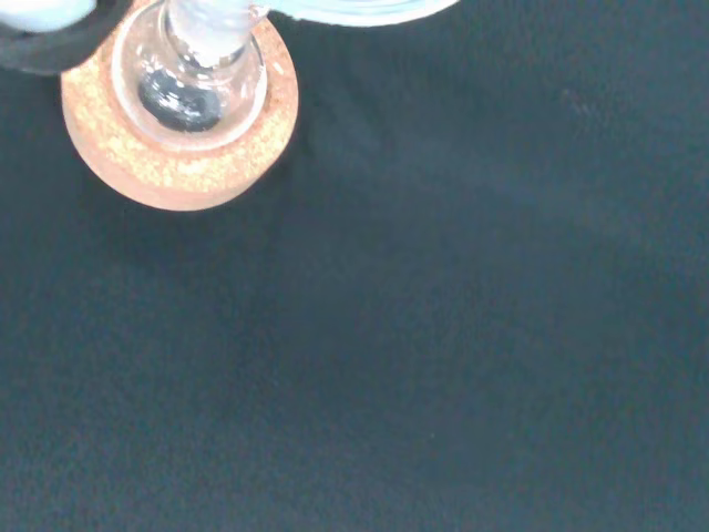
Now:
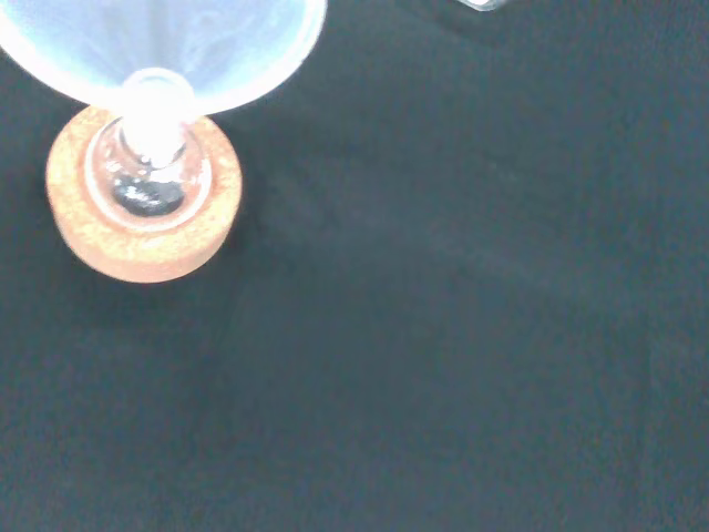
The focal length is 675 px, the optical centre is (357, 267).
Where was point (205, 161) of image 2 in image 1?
[262, 67]
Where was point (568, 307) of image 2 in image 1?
[632, 263]
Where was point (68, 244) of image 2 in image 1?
[83, 157]
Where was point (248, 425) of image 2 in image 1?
[289, 381]
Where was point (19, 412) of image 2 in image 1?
[25, 358]
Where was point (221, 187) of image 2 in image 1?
[275, 101]
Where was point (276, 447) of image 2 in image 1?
[318, 406]
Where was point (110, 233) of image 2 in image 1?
[142, 150]
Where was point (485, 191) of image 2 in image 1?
[557, 124]
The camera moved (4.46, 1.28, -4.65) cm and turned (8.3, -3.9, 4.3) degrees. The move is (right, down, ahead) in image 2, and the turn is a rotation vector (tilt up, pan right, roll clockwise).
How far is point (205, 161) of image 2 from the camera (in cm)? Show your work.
Match in image 1: (262, 67)
Lens distortion: small
With the camera's turn undone = (262, 67) rotated by (-8.3, 3.9, -4.3) degrees = (300, 176)
Shift in x = 300 - 205 = 95 px
Pixels from centre = 300 - 357 = -57 px
Depth = (focal length · move right - pixels from centre · move ahead) / shift = (675 · 4.46 - (-57) · (-4.65)) / 95 = (3010.5 - 265.05) / 95 = 2745.45 / 95 = 28.9 cm
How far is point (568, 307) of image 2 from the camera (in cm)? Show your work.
Match in image 1: (632, 263)
Lens distortion: small
With the camera's turn undone = (632, 263) rotated by (-8.3, 3.9, -4.3) degrees = (692, 339)
Shift in x = 692 - 568 = 124 px
Pixels from centre = 692 - 357 = 335 px
Depth = (focal length · move right - pixels from centre · move ahead) / shift = (675 · 4.46 - 335 · (-4.65)) / 124 = (3010.5 - (-1557.75)) / 124 = 4568.25 / 124 = 36.8 cm
